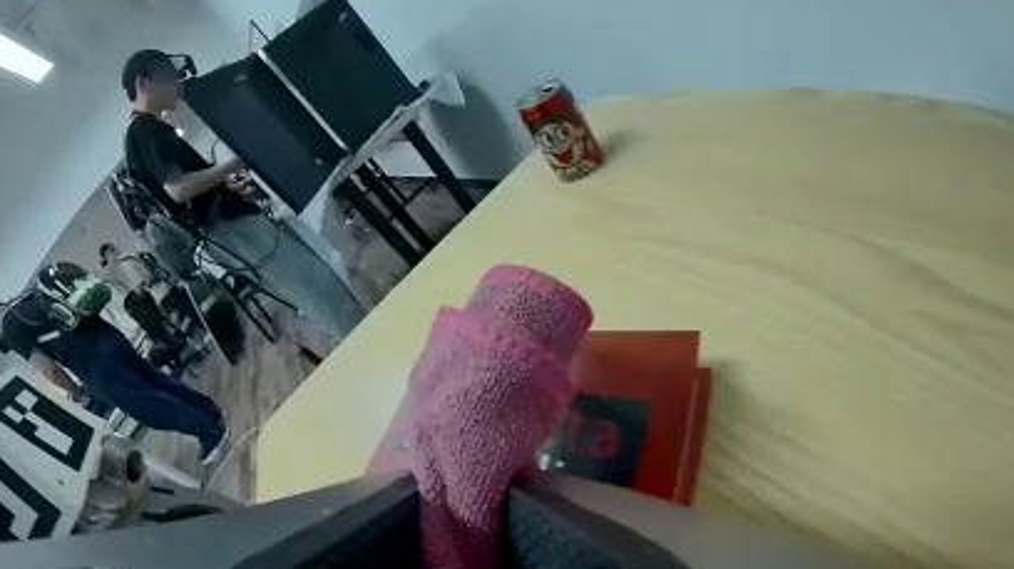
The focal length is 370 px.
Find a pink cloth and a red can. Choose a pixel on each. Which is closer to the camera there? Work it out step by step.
Pink cloth: pixel (490, 388), depth ≈ 9.5 cm
Red can: pixel (552, 118), depth ≈ 31.0 cm
Depths: 9.5 < 31.0
Closer: pink cloth
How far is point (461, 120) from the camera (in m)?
1.830
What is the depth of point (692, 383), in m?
0.134
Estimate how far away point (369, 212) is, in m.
1.595
